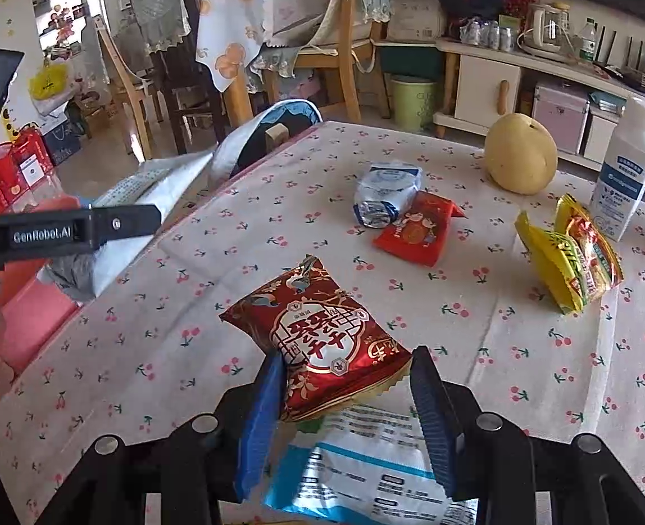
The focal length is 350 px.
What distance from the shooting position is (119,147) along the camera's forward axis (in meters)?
2.119

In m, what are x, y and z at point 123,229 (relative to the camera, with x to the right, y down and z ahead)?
(-0.106, -0.018, 0.162)

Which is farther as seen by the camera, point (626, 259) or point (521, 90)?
point (521, 90)

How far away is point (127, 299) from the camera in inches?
10.49

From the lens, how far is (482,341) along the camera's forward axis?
0.199 meters

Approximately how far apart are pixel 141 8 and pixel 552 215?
1.632m

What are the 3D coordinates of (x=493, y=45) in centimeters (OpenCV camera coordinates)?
(61.1, -81.4, 98.1)

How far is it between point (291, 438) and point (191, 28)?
1.392m

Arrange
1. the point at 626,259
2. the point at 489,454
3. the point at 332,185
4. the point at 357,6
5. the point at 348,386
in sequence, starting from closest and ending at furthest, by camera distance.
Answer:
1. the point at 489,454
2. the point at 348,386
3. the point at 626,259
4. the point at 332,185
5. the point at 357,6

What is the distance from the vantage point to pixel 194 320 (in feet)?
0.793

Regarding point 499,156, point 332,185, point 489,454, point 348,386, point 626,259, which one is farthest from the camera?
point 332,185

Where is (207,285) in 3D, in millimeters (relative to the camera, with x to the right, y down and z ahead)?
(-92, 18, 267)

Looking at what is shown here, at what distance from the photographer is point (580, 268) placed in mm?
185

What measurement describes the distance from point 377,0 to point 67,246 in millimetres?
1433

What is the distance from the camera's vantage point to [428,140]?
16.19 inches

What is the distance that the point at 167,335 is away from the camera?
234mm

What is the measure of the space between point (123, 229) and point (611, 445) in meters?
0.301

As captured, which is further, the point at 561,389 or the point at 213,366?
the point at 213,366

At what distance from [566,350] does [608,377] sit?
3.8cm

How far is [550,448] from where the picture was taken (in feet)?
0.198

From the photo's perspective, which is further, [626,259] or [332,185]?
[332,185]

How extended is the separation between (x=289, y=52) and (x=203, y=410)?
1402mm

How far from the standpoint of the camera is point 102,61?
125.9 centimetres
